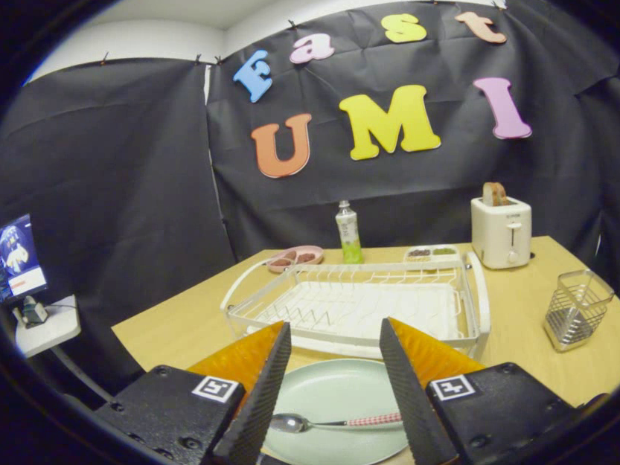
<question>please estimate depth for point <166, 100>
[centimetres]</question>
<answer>92.4 centimeters</answer>
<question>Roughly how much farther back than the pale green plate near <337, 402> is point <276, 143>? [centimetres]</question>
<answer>83.0 centimeters</answer>
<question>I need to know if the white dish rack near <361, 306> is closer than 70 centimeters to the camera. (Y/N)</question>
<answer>Y</answer>
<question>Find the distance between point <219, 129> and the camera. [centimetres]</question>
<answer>112.8 centimeters</answer>
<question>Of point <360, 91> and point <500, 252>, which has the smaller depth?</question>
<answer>point <500, 252></answer>
